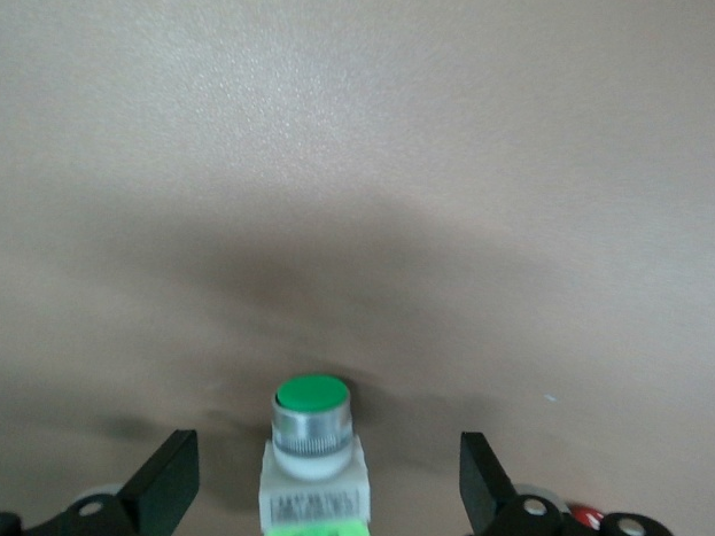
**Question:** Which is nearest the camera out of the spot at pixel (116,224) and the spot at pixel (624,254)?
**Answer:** Going with the spot at pixel (116,224).

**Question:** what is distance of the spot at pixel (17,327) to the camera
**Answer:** The spot at pixel (17,327) sits about 15.0 centimetres away.

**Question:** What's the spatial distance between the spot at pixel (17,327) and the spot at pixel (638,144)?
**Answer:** Somewhere around 23.0 centimetres.

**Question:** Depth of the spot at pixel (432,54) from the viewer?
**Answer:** I'd say 14.8 centimetres.

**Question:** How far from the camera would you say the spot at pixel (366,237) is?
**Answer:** Maybe 15.8 centimetres.

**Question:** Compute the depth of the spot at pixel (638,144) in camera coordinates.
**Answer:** That's 16.3 centimetres.

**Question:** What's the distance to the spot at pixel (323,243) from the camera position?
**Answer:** It's roughly 15.7 centimetres from the lens.

